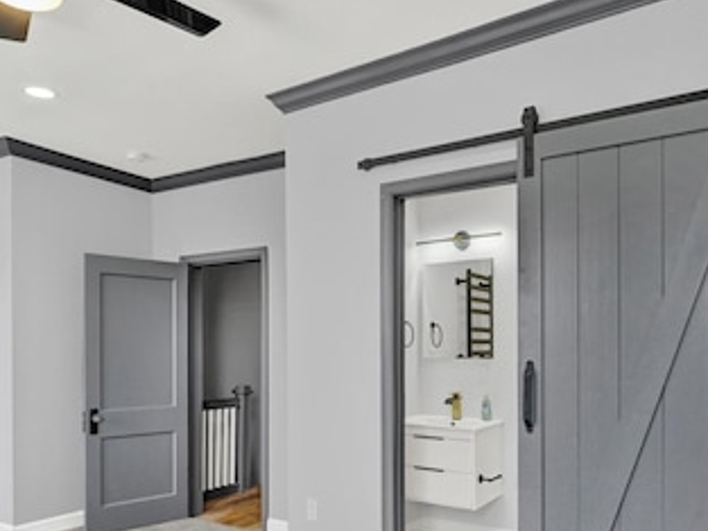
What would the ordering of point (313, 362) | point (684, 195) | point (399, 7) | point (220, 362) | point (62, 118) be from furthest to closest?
point (220, 362) → point (62, 118) → point (313, 362) → point (399, 7) → point (684, 195)

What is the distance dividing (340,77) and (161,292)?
2456 mm

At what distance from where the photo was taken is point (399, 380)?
313 cm

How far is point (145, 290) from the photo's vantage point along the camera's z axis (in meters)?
4.93

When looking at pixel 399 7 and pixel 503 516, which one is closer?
pixel 399 7

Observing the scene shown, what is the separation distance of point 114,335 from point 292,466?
79.6 inches

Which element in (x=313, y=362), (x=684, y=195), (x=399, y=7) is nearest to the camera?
(x=684, y=195)

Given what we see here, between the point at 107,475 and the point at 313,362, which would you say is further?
the point at 107,475

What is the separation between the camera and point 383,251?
3.19 metres

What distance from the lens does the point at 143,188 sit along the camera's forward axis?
211 inches

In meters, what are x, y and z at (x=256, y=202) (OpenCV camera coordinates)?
(-0.70, -0.44, 4.80)

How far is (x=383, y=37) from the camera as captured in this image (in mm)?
3034

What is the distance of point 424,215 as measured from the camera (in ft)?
15.1

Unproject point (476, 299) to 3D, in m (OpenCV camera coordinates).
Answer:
(0.83, 0.24, 4.32)

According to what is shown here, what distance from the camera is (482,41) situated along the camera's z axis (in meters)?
2.94

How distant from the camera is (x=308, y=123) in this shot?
11.7 feet

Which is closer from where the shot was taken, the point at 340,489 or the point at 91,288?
the point at 340,489

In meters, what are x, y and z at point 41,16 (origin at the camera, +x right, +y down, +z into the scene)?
(-1.32, -1.03, 2.90)

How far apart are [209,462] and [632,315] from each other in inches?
165

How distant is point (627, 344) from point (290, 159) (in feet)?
6.65

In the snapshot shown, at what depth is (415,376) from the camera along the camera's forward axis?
4478mm

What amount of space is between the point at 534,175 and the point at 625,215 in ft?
1.37

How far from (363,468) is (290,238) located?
130cm
